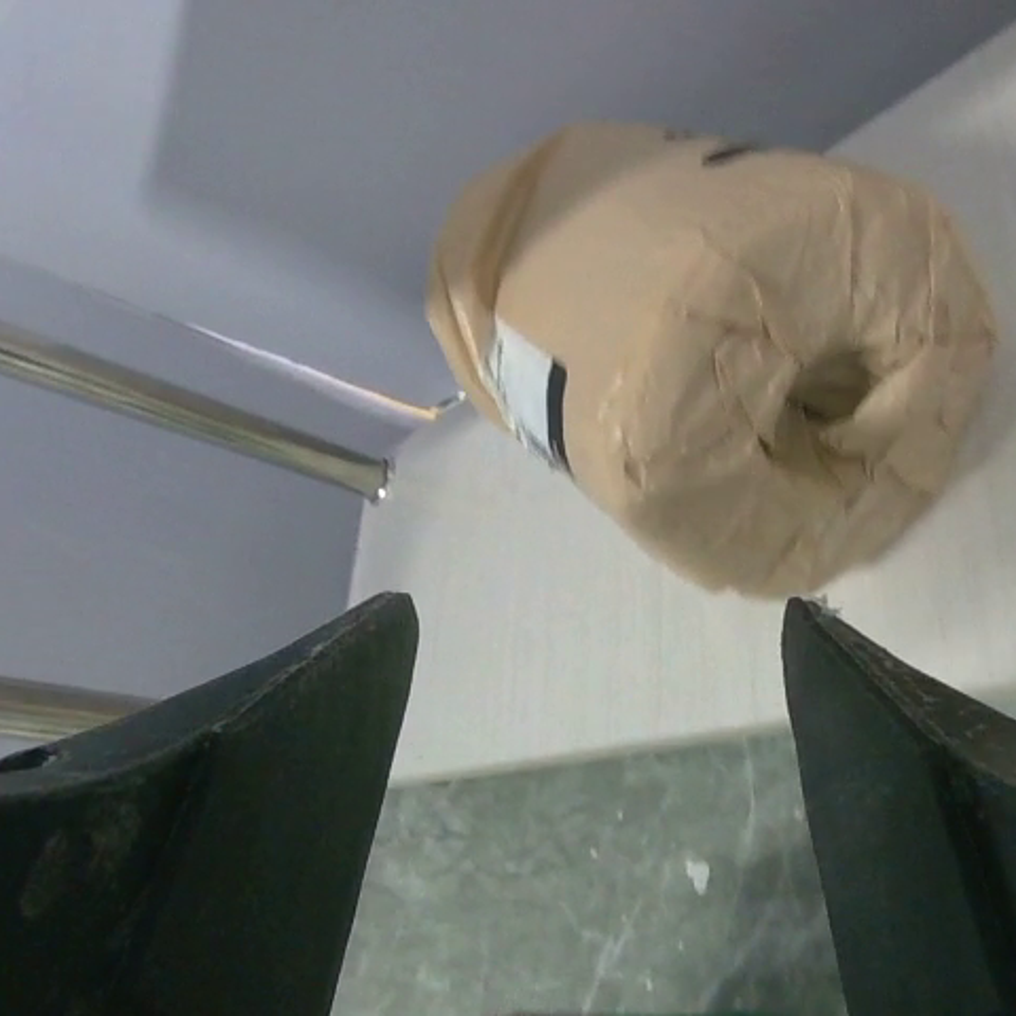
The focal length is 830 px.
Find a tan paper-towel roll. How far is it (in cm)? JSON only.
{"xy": [739, 337], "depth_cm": 17.3}
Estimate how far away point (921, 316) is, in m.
0.192
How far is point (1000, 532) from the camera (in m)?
0.211
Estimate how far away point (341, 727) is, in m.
0.111
